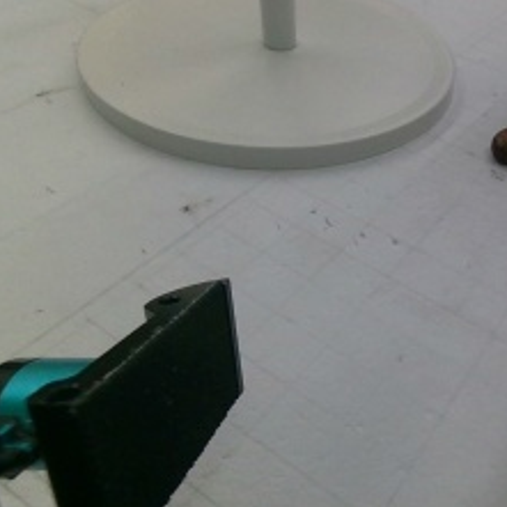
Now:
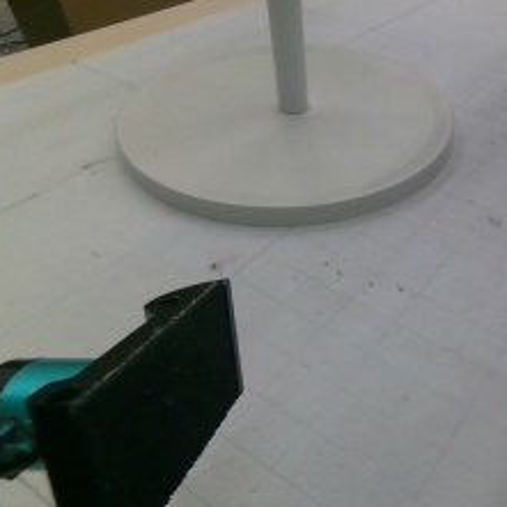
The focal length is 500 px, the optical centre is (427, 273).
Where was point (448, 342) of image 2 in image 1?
[447, 301]
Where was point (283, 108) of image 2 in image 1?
[268, 44]
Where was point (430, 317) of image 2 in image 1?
[427, 273]
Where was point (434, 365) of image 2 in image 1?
[432, 325]
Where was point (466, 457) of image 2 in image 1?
[467, 425]
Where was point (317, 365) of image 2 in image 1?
[301, 320]
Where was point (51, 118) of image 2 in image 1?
[2, 39]
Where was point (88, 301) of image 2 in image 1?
[39, 241]
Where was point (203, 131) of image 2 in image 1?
[177, 63]
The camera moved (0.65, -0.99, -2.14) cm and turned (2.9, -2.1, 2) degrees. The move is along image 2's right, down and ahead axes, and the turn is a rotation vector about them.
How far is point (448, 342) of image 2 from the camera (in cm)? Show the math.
In image 1: (447, 301)
Lens distortion: small
Corrected for the turn = (447, 301) rotated by (-2.9, 2.1, -2) degrees = (467, 326)
Parallax in x = 467 - 448 = 19 px
Pixels from centre = 467 - 427 = 40 px
Depth = (focal length · move right - pixels from centre · move ahead) / parallax = (500 · 0.65 - 40 · (-2.14)) / 19 = (325 - (-85.6)) / 19 = 410.6 / 19 = 21.6 cm
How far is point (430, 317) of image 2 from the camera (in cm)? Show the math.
In image 1: (427, 273)
Lens distortion: small
Corrected for the turn = (427, 273) rotated by (-2.9, 2.1, -2) degrees = (446, 298)
Parallax in y = 298 - 317 = -19 px
Pixels from centre = 298 - 273 = 25 px
Depth = (focal length · move down - pixels from centre · move ahead) / parallax = (500 · (-0.99) - 25 · (-2.14)) / (-19) = (-495 - (-53.5)) / (-19) = -441.5 / (-19) = 23.2 cm
